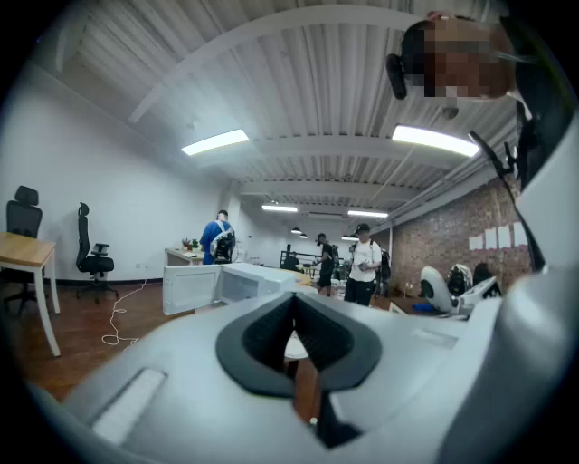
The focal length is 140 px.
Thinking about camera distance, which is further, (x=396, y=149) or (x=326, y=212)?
(x=326, y=212)

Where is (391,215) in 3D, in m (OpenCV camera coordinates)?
(3.164, -0.331, 3.765)

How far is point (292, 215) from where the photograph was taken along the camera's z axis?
5.14 m

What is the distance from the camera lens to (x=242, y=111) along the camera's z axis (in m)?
1.58

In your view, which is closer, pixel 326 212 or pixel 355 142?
pixel 355 142

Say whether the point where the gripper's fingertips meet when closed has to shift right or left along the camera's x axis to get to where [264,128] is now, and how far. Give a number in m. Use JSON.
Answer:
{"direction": "left", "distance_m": 0.433}

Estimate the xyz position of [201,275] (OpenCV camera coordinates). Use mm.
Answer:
(-501, 275, 660)

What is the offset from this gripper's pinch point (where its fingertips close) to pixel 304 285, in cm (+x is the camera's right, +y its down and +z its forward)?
(15.5, 67.9, 149.5)

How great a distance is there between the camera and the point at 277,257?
5235mm

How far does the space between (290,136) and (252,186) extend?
2180mm

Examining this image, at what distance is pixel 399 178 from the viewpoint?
2.58 meters

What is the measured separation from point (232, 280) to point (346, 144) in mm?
2206

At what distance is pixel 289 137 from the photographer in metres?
2.03

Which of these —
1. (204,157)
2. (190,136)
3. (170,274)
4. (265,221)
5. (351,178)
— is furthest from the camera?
(265,221)

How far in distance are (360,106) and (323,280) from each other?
3172 mm

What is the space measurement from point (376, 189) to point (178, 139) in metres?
4.58

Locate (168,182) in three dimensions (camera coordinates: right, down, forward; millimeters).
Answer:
(-2393, -843, 2082)

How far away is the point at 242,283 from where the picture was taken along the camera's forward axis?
2.497 feet

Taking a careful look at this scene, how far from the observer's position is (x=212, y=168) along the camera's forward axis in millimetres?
3055

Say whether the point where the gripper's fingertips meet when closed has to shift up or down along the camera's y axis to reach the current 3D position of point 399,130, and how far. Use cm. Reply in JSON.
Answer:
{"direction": "up", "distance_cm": 96.0}

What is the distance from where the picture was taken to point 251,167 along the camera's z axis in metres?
3.12

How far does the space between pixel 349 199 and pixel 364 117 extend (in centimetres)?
308.6

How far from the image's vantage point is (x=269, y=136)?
207.7cm

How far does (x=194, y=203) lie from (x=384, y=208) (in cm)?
573.5

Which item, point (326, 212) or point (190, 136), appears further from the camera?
point (326, 212)

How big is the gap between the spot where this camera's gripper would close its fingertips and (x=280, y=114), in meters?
2.22

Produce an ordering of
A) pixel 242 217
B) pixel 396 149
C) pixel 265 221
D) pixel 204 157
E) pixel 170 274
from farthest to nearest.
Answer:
1. pixel 265 221
2. pixel 242 217
3. pixel 204 157
4. pixel 396 149
5. pixel 170 274
